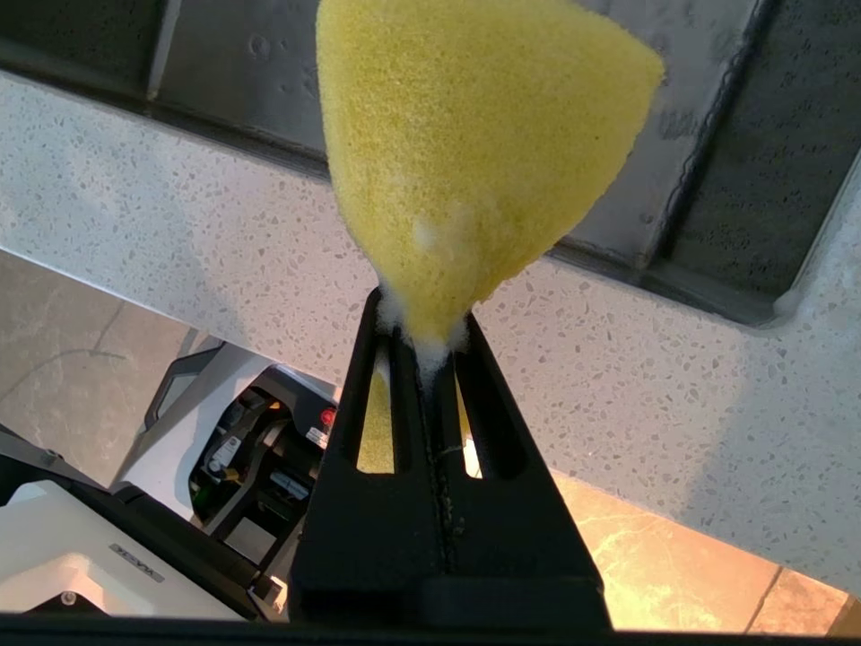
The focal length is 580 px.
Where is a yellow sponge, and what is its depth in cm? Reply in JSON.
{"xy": [484, 95], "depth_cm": 9.3}
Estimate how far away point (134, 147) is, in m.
0.328
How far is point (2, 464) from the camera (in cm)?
40.1
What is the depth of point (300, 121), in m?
0.530
